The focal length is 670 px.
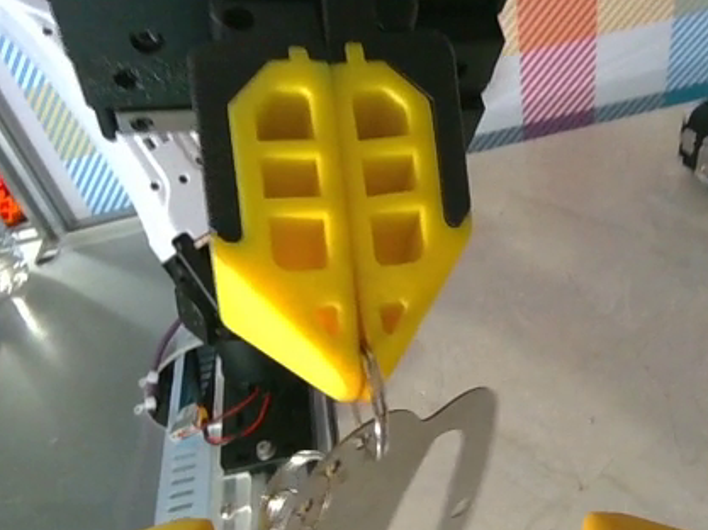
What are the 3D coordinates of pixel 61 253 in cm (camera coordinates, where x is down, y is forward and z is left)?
(-1.1, 76.2, 32.6)

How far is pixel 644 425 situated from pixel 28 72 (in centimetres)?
66.3

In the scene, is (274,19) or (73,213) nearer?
(274,19)

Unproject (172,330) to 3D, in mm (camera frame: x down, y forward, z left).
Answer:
(59, 602, 162)

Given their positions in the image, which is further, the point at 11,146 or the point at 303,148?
the point at 11,146

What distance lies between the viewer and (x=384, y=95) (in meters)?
0.130

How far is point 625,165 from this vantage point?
0.667m

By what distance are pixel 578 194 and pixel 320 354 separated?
57.7 cm

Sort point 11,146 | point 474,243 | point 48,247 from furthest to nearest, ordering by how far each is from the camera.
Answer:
1. point 48,247
2. point 11,146
3. point 474,243

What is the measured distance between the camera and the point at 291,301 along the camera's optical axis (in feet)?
0.396

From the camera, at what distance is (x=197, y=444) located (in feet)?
1.656

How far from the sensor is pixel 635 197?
624 mm

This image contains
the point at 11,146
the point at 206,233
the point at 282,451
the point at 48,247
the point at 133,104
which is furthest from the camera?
the point at 48,247

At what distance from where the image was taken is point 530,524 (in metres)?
0.400

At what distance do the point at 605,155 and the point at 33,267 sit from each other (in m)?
0.630

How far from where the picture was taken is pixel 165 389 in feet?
1.838

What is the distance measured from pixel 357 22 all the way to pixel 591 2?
0.678 meters

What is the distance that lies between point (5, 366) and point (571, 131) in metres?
0.624

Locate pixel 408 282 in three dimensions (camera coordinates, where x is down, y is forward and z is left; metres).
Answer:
(0.003, 0.126, -0.010)

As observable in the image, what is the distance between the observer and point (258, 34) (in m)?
0.130

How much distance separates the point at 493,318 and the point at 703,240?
0.198 meters

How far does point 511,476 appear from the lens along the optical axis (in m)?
0.427

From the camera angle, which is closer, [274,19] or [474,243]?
[274,19]
